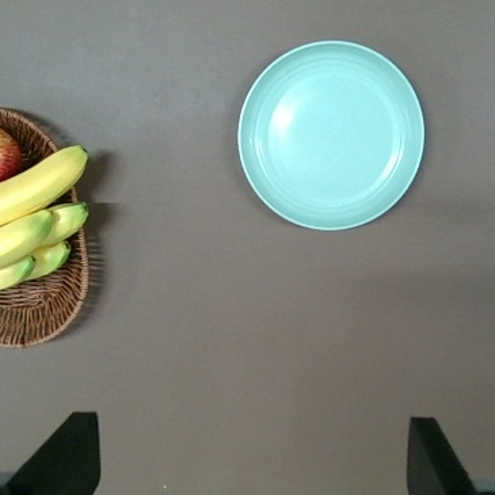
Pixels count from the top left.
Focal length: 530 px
Which way must the camera pan, right or left, for the wicker basket at (12, 311) to arrive at the middle of the frame?
=> Left
To slip past the mint-green plate at (331, 136) without contact, should the gripper travel along the right or left part of the frame?
=> Left
